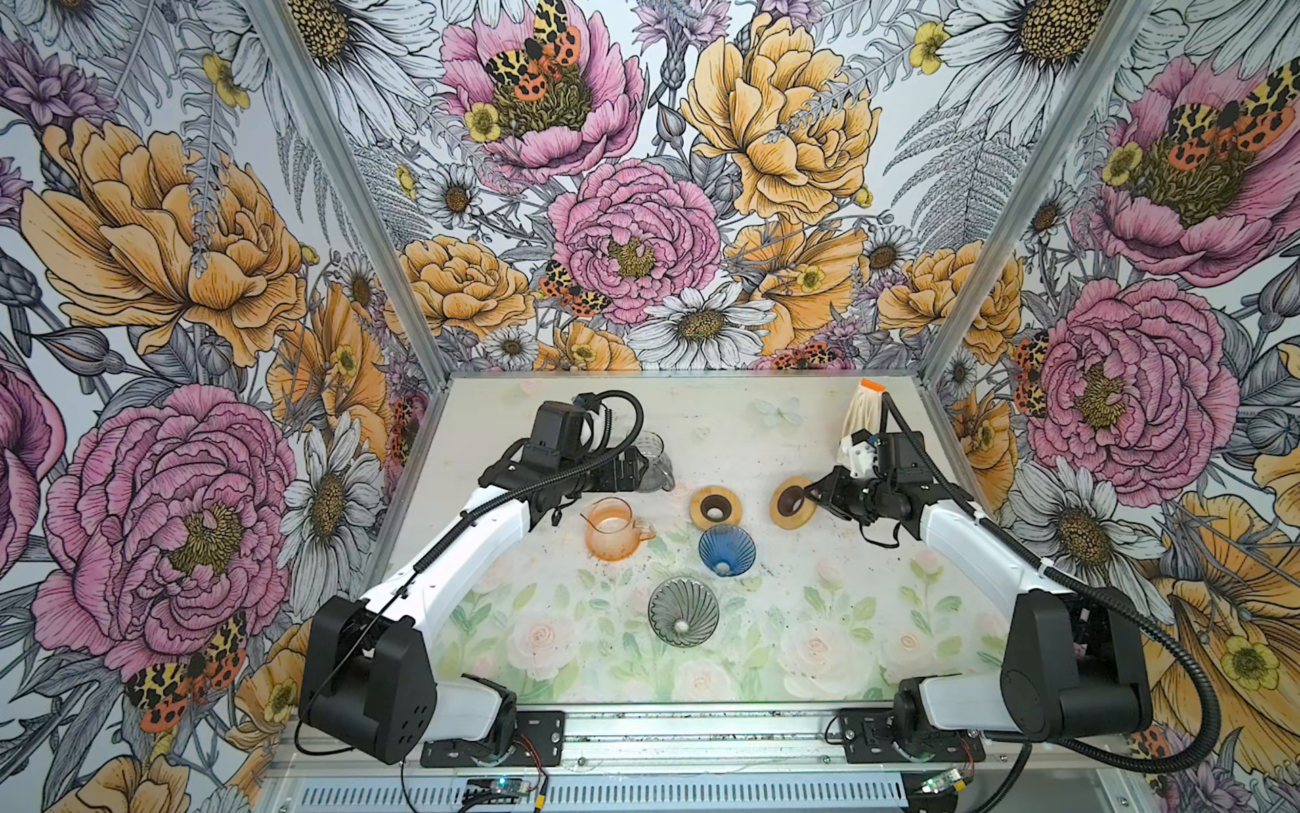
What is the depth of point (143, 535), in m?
0.560
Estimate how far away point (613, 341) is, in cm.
120.7
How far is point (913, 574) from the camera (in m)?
0.922
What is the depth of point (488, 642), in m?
0.850
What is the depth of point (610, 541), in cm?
96.1
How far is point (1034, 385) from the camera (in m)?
0.937
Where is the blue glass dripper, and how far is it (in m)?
(721, 547), 0.909 m
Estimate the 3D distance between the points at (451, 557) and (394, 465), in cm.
69.4
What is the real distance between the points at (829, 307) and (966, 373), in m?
0.335
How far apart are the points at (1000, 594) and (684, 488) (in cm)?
60.5
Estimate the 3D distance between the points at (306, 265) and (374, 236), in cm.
18.3
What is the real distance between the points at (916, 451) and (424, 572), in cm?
56.4
